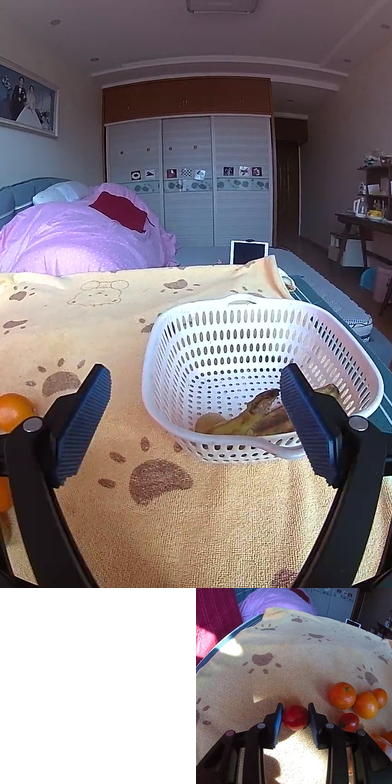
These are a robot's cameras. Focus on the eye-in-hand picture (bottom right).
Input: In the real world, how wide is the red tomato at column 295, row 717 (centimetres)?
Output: 2.7 cm
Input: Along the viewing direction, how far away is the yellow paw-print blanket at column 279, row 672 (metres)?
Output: 0.179 m
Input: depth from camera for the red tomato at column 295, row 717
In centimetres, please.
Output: 10.0 cm
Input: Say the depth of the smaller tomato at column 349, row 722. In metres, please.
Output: 0.109 m
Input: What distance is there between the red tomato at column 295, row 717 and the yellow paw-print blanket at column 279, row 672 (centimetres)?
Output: 9.7 cm
